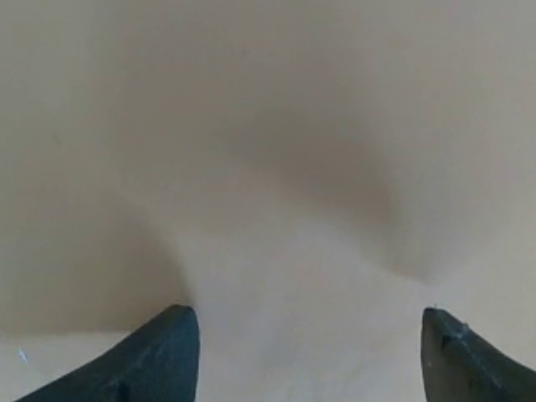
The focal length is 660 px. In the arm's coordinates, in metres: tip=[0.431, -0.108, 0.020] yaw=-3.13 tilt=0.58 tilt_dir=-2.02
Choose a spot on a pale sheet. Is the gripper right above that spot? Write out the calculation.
Pale sheet: pixel (308, 85)
Spot straight below the gripper: (296, 303)
Error right in the picture ≈ 0.003 m
Error up in the picture ≈ 0.052 m
Picture right, in the arm's axes = (cos(yaw), sin(yaw)) = (cos(-3.13), sin(-3.13)) = (-1.000, -0.012)
Picture up, in the arm's axes = (-sin(yaw), cos(yaw)) = (0.012, -1.000)
Move = error right · picture right + error up · picture up = 0.003 · (-1.000, -0.012) + 0.052 · (0.012, -1.000) = (-0.002, -0.052) m
New position = tip + move = (0.431, -0.108) + (-0.002, -0.052) = (0.429, -0.160) m
Distance to move = √((-0.002)² + (-0.052)²) = 0.052 m
Lined up (within 0.02 m)? 0.052 ≥ 0.02, so no
